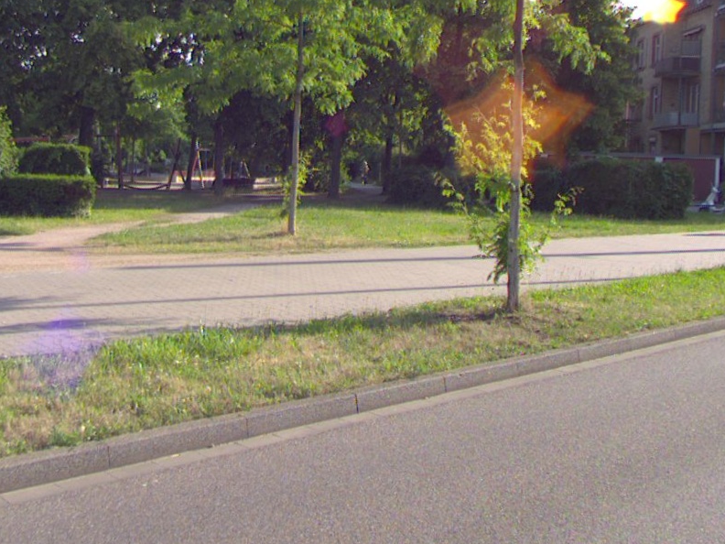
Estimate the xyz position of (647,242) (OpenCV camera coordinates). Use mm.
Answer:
(5736, -648, 20069)

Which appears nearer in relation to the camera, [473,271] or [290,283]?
[290,283]

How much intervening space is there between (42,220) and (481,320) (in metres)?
11.8

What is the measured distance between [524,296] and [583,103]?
29.1 metres

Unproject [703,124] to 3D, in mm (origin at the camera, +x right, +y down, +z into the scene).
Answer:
(22670, -9821, 65982)

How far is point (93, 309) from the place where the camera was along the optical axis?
8.38 meters

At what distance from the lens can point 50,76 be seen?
3588 centimetres

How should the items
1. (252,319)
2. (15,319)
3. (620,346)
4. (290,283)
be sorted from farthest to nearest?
1. (290,283)
2. (620,346)
3. (252,319)
4. (15,319)

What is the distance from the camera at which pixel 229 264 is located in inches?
486

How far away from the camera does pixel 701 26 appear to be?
67.6 m

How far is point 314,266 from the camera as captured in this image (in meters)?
12.7

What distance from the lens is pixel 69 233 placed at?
54.5 ft

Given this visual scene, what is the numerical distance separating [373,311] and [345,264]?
3967 mm

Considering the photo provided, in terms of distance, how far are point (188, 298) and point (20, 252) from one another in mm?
4633

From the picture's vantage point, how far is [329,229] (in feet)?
63.1

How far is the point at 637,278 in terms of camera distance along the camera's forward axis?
43.1ft

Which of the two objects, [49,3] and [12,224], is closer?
[12,224]

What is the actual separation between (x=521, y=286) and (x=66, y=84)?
23079 mm

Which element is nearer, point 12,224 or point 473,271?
point 473,271

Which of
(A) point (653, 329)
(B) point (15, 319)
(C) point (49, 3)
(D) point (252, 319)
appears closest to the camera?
(B) point (15, 319)

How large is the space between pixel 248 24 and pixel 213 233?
12.5 ft

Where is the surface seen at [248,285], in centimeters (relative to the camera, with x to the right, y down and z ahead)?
(-134, 15, 1064)

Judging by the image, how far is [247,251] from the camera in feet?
47.2
